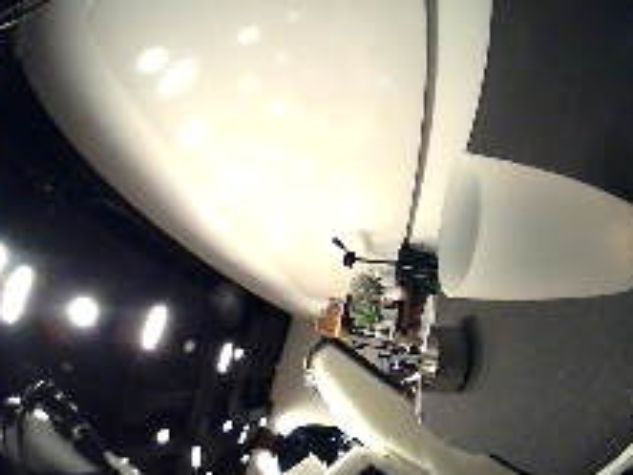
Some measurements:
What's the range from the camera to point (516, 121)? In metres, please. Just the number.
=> 0.255
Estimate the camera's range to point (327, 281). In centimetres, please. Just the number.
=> 234.4
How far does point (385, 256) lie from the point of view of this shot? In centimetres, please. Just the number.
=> 144.0
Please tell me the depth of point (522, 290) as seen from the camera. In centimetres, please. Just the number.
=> 8.5
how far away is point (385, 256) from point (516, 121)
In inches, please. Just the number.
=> 48.6
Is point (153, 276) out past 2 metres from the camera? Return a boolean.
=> True
